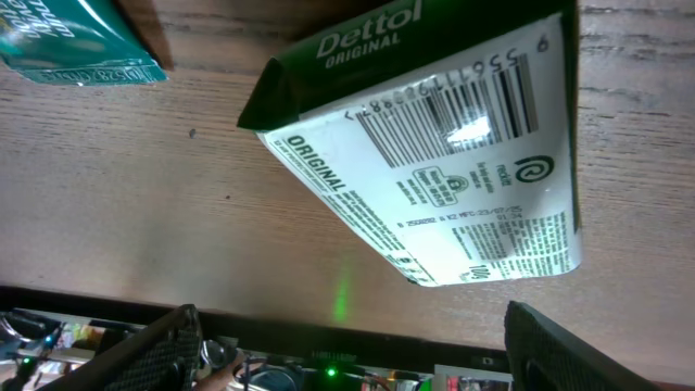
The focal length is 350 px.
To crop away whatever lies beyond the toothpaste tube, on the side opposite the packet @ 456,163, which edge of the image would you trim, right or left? Left.
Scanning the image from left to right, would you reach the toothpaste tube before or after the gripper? Before.
